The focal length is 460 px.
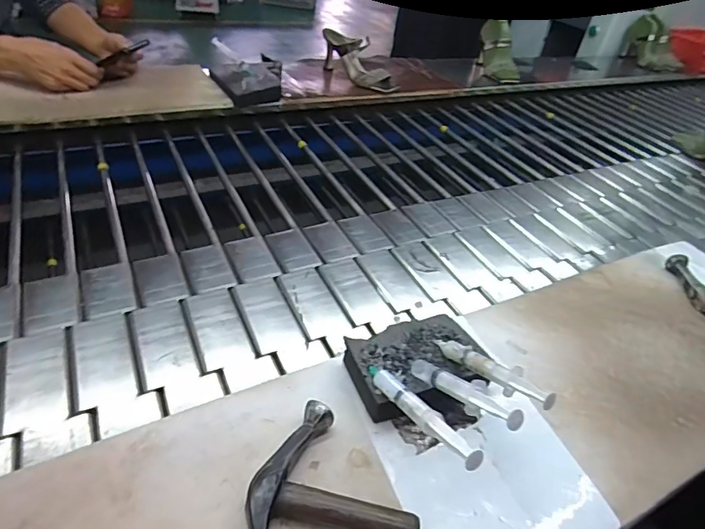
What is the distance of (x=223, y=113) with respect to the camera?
1.010 m

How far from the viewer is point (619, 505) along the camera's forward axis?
404 millimetres

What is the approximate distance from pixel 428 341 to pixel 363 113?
82.7cm

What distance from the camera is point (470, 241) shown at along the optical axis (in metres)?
0.777

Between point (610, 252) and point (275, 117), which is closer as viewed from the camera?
point (610, 252)

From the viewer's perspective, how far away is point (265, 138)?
3.356 ft

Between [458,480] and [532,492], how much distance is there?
0.066 m

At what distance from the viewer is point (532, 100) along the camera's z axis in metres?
1.396

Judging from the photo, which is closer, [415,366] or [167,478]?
[167,478]

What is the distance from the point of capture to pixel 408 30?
5.859ft

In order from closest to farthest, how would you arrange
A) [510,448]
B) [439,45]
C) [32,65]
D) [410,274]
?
[510,448], [410,274], [32,65], [439,45]

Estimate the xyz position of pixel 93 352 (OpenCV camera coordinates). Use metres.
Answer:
(-0.291, 0.099, 0.514)

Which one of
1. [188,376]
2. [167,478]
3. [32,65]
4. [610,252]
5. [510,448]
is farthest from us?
[32,65]

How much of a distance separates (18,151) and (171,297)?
1.670 ft

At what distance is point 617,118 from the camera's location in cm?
137.3

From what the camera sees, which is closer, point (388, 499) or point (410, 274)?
point (388, 499)

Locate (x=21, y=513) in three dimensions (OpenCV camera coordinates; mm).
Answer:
(-244, 184, 338)

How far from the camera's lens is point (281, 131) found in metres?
1.044

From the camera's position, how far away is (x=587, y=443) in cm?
44.7

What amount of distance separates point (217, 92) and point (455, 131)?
1.944 ft

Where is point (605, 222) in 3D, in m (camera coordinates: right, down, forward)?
(0.491, -0.082, 0.891)

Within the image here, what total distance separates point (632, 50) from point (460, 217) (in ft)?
4.913

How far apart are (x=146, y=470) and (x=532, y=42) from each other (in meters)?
2.326
